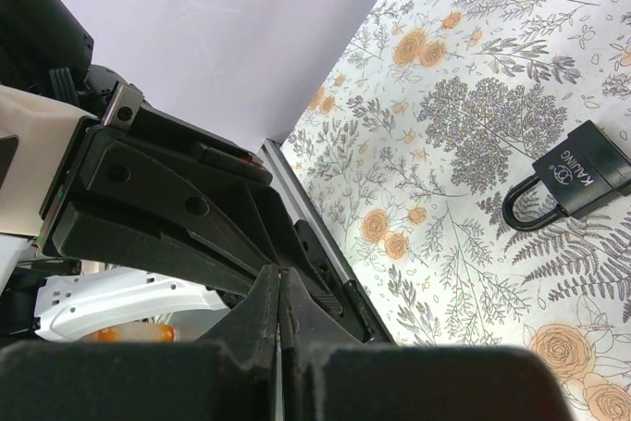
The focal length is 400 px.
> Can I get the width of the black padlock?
I'd say 5.2 centimeters.
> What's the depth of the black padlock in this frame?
About 27.5 centimeters from the camera.
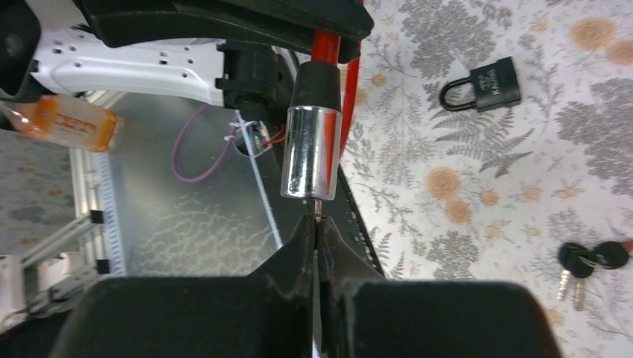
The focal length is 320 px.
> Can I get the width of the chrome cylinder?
I'd say 2.4 centimeters.
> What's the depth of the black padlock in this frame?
About 37.9 centimeters from the camera.
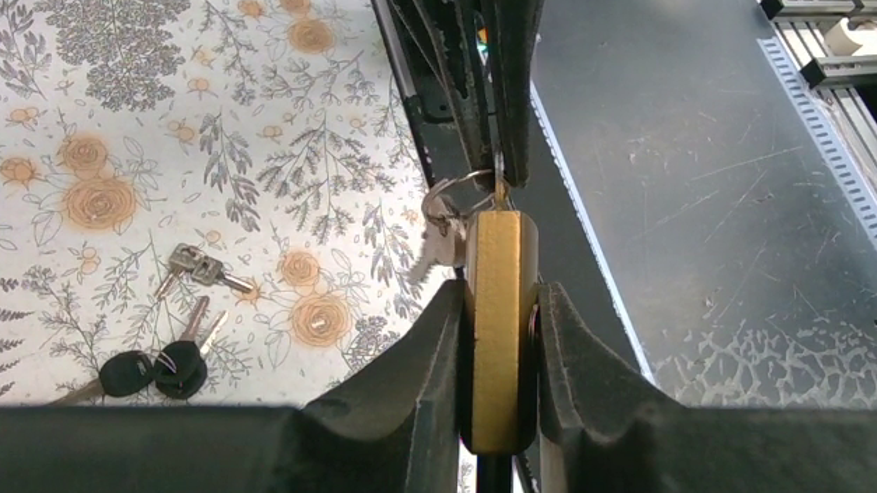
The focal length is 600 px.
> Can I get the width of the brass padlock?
I'd say 1.1 centimeters.
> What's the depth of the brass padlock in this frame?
About 11.4 centimeters from the camera.
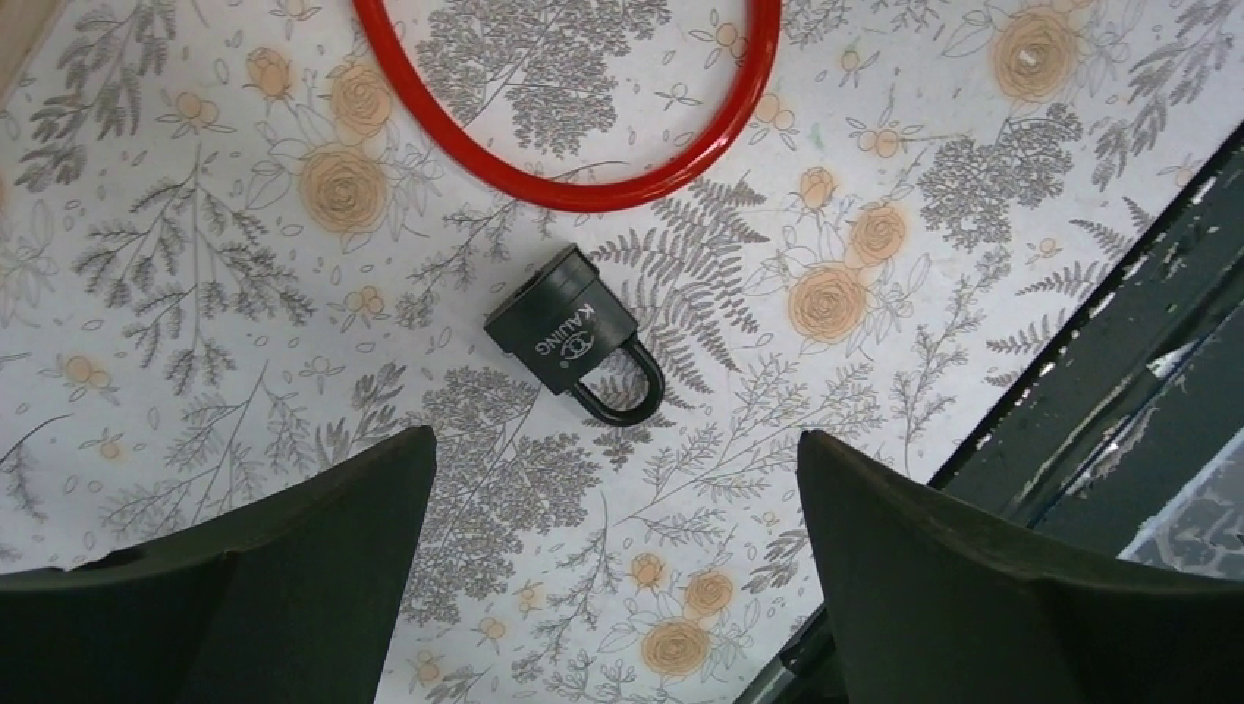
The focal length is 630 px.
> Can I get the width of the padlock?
I'd say 5.1 centimeters.
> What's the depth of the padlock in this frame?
About 28.3 centimeters from the camera.
